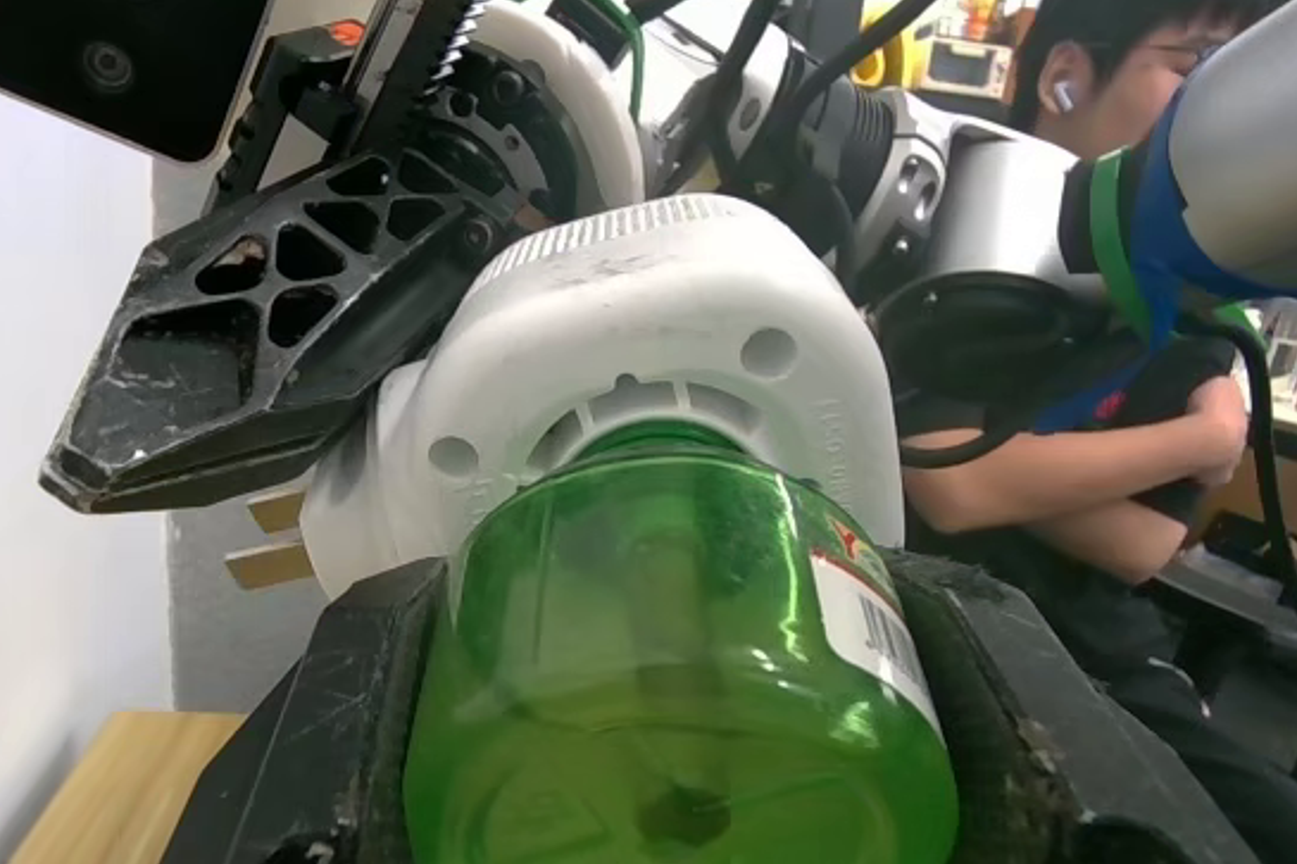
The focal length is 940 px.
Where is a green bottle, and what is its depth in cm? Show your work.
Location: (677, 772)
Edge pixels: (405, 794), (907, 636)
Size in pixels = sqrt((907 - 405)^2 + (794 - 636)^2) = 526 px
Actual size ≈ 4.0 cm
Depth = focal length * actual size / size in pixels = 940 * 4.0 / 526 = 7.1 cm
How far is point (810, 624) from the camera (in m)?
0.067
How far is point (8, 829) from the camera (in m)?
0.433
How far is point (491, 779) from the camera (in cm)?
6.9
